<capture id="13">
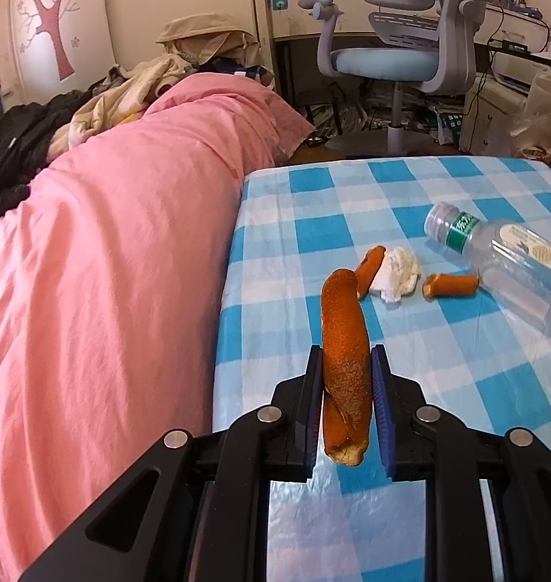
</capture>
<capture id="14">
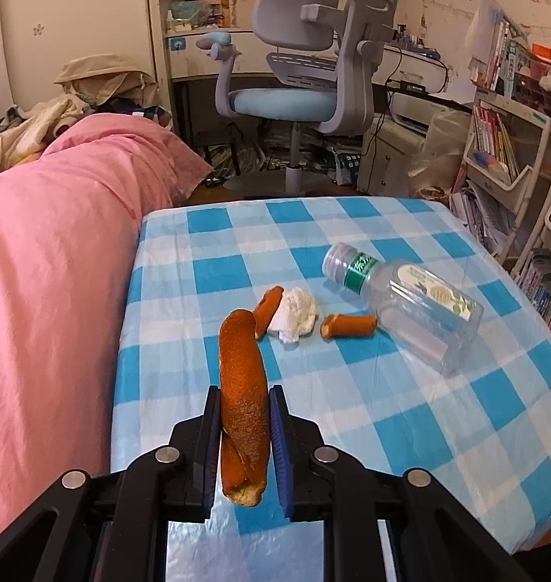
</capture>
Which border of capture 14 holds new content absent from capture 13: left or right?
right
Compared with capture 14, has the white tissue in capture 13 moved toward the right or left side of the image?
right
